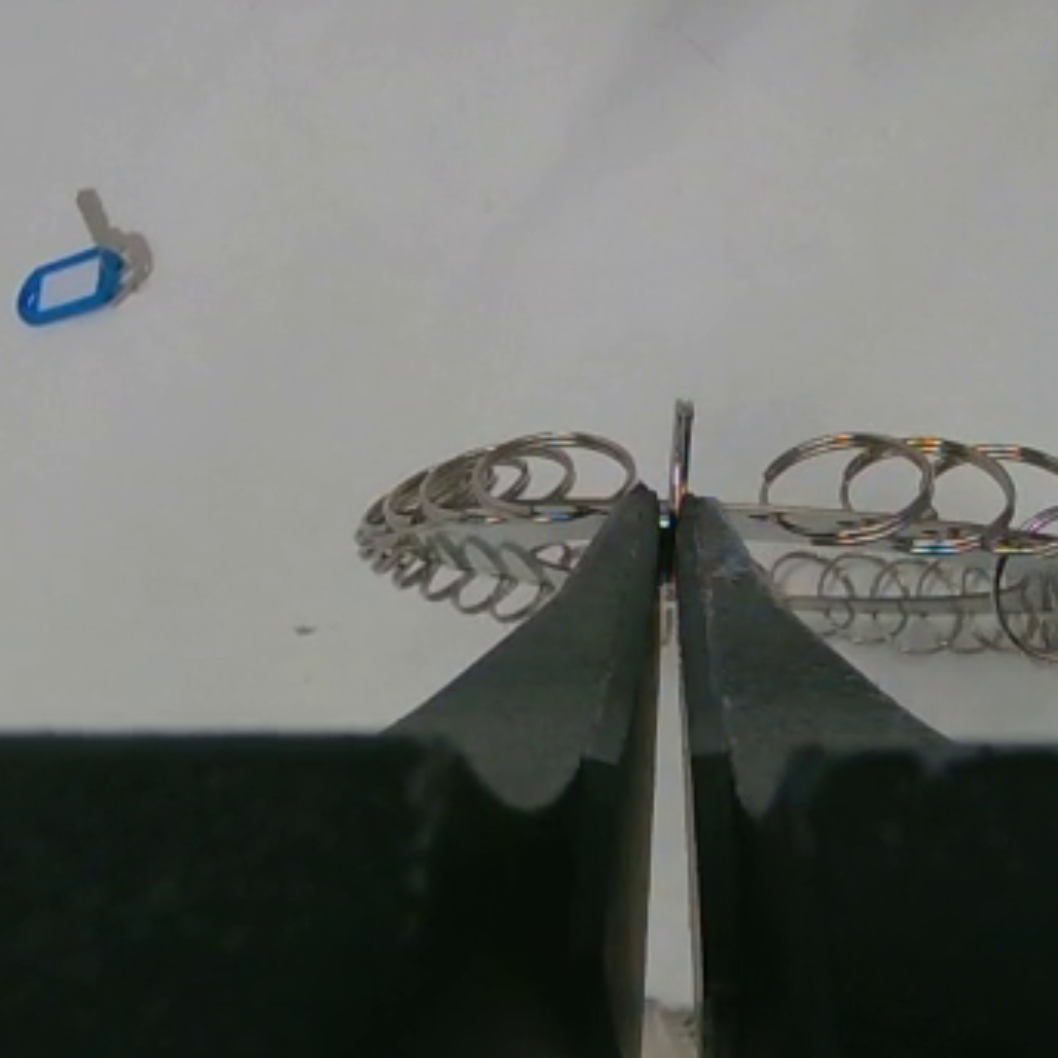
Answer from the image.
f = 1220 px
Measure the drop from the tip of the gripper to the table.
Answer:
About 151 mm.
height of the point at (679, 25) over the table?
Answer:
About 0 mm.
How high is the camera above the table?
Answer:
About 287 mm.
